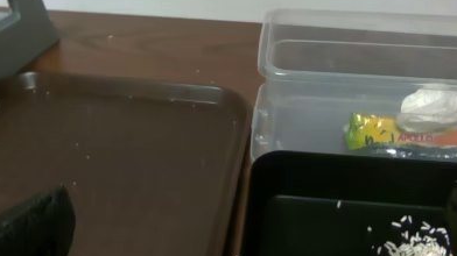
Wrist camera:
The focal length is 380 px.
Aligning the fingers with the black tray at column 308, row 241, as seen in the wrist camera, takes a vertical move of 15.2 cm down.
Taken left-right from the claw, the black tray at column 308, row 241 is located 4.1 cm right.
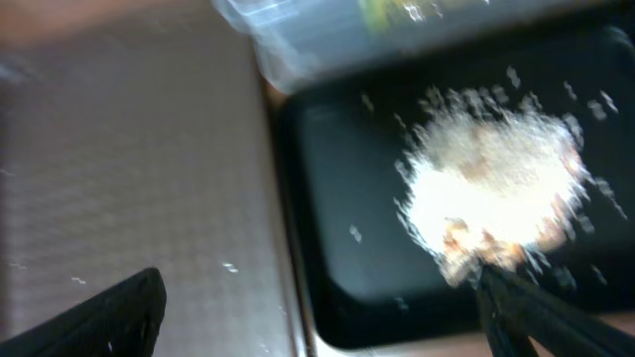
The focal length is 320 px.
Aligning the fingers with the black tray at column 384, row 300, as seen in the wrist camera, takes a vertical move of 11.6 cm down.
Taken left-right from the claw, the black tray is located 5.3 cm right.
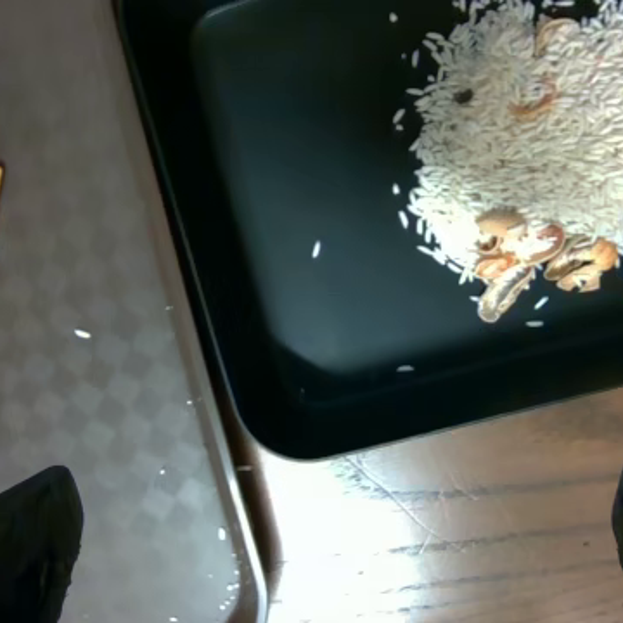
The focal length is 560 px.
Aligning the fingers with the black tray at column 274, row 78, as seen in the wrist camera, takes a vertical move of 6.2 cm up.
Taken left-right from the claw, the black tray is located 2.6 cm left.
